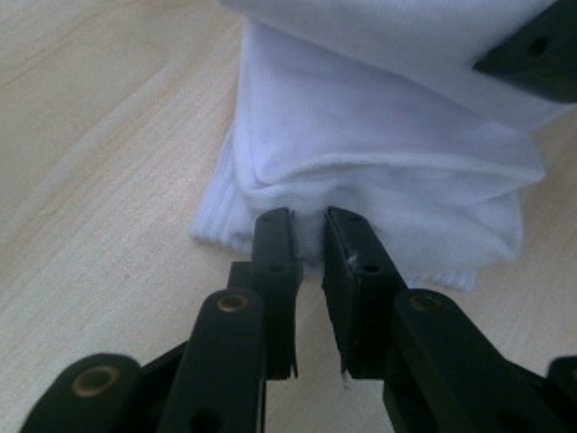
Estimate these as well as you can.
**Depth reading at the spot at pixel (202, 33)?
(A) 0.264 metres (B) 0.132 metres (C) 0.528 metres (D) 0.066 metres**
(B) 0.132 metres

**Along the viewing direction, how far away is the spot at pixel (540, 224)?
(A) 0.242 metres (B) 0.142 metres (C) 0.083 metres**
(B) 0.142 metres

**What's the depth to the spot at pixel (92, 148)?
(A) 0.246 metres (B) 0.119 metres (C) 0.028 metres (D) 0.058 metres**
(B) 0.119 metres

